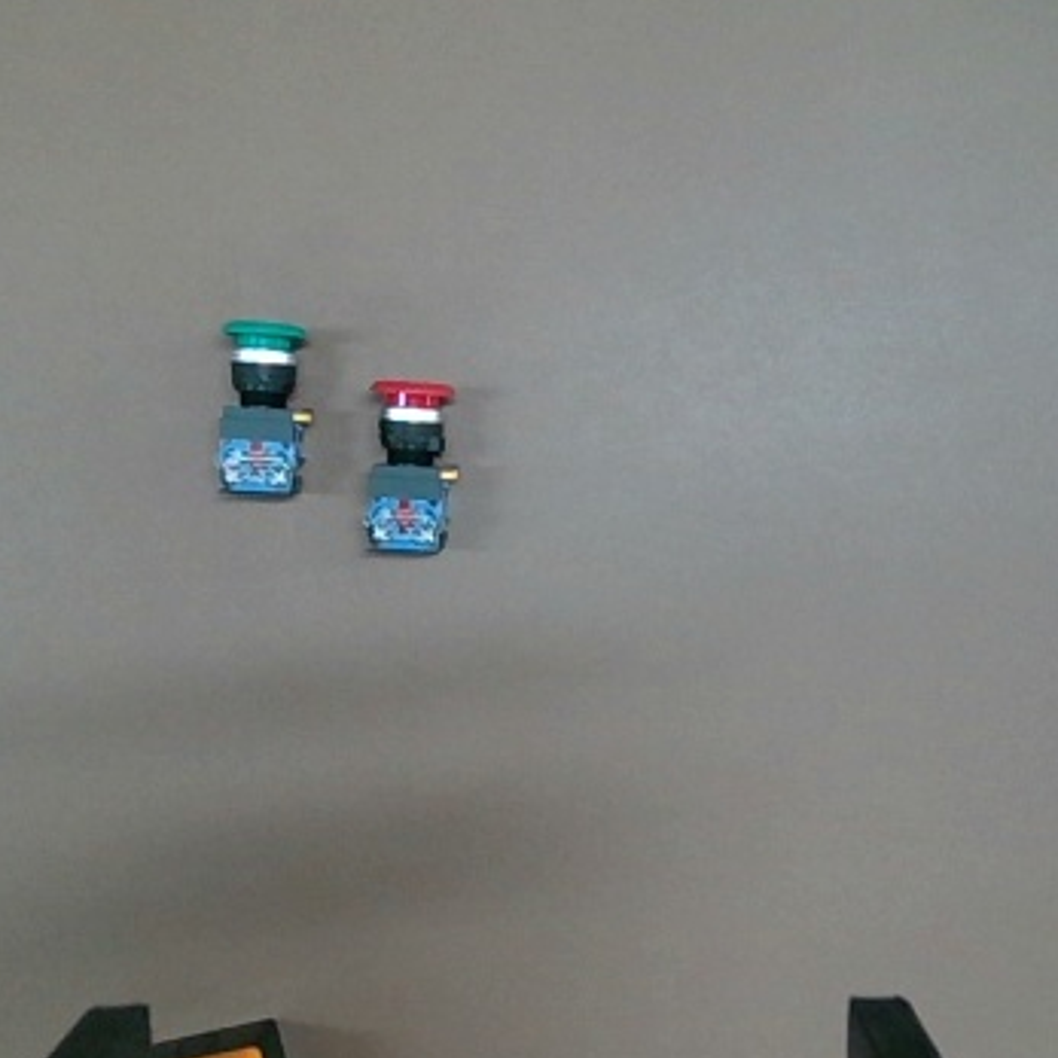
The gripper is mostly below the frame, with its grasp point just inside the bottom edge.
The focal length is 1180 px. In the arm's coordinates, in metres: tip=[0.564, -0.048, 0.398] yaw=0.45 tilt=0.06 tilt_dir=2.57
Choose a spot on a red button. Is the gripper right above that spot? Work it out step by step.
Red button: at (407, 468)
Where the gripper would land: (577, 663)
Gap right in the picture ≈ -0.075 m
Gap up in the picture ≈ 0.093 m
Picture right, in the arm's axes = (cos(yaw), sin(yaw)) = (cos(0.45), sin(0.45)) = (0.900, 0.435)
Picture up, in the arm's axes = (-sin(yaw), cos(yaw)) = (-0.435, 0.900)
Move = gap right · picture right + gap up · picture up = -0.075 · (0.900, 0.435) + 0.093 · (-0.435, 0.900) = (-0.108, 0.051) m
Goal = tip + move = (0.564, -0.048) + (-0.108, 0.051) = (0.456, 0.003) m
Distance to move = √((-0.108)² + 0.051²) = 0.119 m
Lined up (within 0.02 m)? 0.119 ≥ 0.02, so no
